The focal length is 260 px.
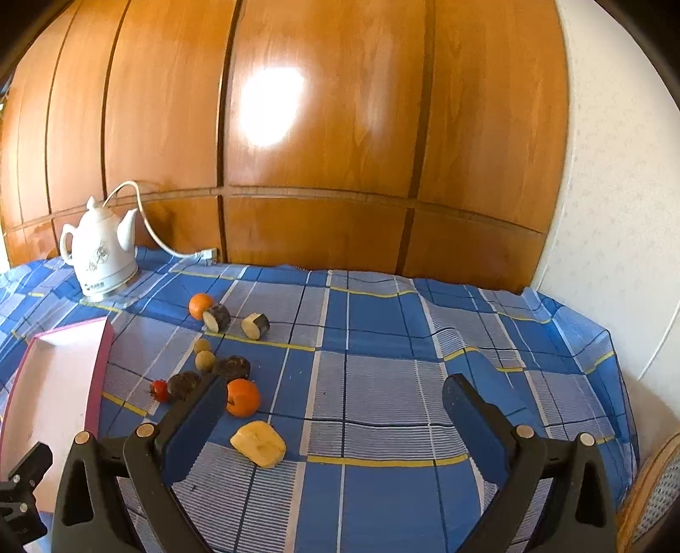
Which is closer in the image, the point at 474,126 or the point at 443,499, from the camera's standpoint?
the point at 443,499

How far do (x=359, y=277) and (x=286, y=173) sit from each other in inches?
9.99

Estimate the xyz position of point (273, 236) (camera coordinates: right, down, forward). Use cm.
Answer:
(-13.0, -12.7, 52.7)

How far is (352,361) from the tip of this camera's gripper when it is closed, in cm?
20.7

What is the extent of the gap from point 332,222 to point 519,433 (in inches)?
19.48

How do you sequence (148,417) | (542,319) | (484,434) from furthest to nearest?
(542,319)
(148,417)
(484,434)

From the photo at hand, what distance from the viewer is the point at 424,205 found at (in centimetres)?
48.1

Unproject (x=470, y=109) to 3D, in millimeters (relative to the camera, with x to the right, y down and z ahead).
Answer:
(267, -369, 362)

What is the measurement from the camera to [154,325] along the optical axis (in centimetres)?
33.4

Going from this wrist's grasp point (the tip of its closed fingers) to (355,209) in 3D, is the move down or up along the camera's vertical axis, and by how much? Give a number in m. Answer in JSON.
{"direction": "up", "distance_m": 0.208}

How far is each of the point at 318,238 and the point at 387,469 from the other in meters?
0.439

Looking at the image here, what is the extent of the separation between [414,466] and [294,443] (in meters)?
0.120

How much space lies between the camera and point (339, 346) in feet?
1.160

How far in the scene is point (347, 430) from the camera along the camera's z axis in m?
0.242

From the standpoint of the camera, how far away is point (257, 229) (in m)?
0.519

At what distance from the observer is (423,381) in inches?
12.13

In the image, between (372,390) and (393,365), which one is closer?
(372,390)

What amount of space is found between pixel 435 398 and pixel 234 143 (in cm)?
54.9

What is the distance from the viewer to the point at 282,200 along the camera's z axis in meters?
0.487

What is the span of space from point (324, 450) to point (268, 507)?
8.0 centimetres

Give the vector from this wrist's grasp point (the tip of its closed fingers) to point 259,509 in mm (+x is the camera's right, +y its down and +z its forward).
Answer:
(-64, 141, 28)

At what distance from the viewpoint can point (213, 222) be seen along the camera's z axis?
0.510 metres

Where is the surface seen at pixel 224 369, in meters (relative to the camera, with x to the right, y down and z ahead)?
(-0.125, 0.082, 0.270)

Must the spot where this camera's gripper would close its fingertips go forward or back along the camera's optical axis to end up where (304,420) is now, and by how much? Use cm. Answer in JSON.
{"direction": "forward", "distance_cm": 12.1}

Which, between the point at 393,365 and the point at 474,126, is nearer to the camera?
the point at 393,365

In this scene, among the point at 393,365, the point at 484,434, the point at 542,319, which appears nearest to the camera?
the point at 484,434

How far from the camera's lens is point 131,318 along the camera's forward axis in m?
0.333
